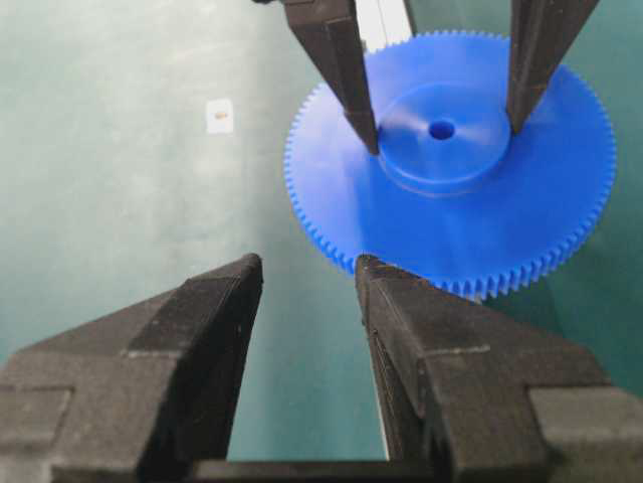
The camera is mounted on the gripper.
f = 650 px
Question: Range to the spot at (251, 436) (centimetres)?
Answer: 33.5 centimetres

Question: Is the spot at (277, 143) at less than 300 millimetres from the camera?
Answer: no

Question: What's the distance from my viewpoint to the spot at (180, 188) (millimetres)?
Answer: 427 millimetres

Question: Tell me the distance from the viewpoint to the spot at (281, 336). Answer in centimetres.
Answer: 36.2 centimetres

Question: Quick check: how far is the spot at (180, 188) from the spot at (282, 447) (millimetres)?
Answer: 185 millimetres

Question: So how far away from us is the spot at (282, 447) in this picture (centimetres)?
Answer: 33.0 centimetres

